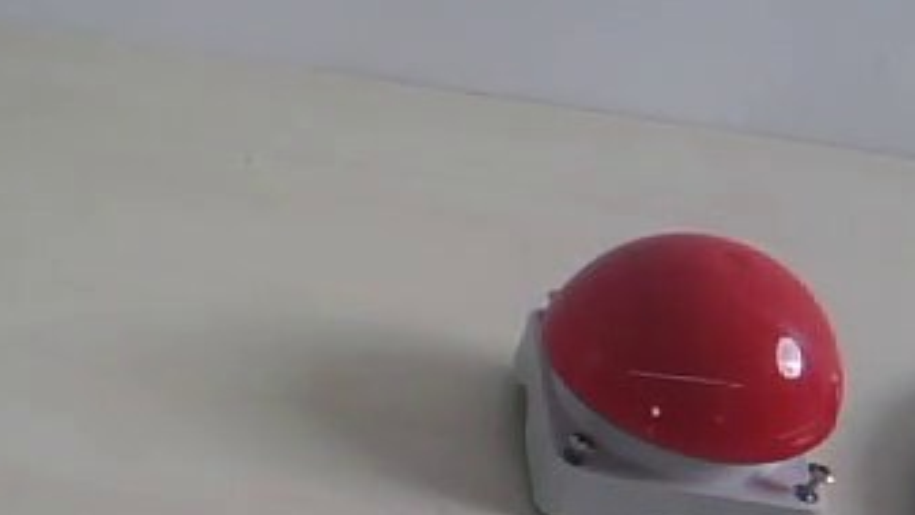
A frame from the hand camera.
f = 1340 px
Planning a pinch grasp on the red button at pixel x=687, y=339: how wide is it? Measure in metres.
Around 0.081 m across.
